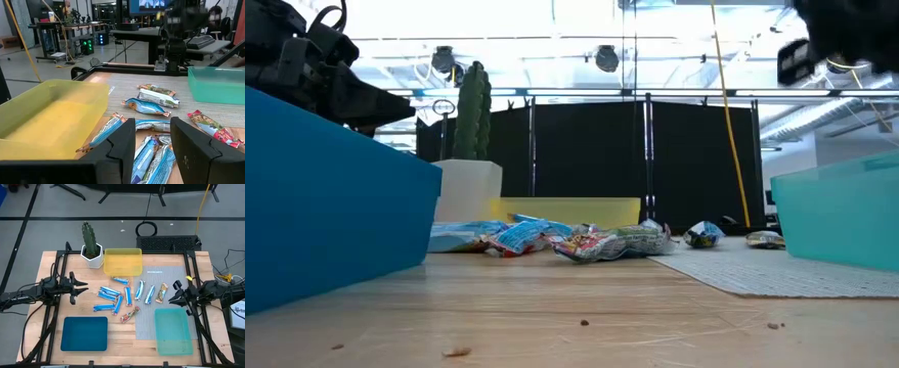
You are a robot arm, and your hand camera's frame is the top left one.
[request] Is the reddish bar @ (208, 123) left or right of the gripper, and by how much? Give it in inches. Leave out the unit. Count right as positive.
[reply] +5.9
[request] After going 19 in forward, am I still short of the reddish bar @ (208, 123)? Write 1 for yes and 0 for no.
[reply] 0
